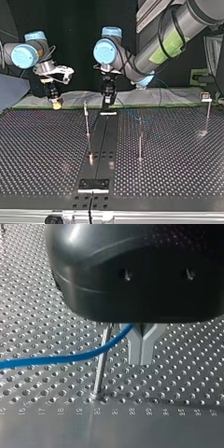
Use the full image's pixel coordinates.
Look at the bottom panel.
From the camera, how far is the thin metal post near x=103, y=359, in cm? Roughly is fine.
30

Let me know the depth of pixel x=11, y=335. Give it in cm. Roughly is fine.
39

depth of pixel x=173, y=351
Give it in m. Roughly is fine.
0.42

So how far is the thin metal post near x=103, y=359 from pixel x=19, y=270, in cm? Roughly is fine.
33

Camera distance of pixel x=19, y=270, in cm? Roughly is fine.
54

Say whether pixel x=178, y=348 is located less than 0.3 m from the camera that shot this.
No

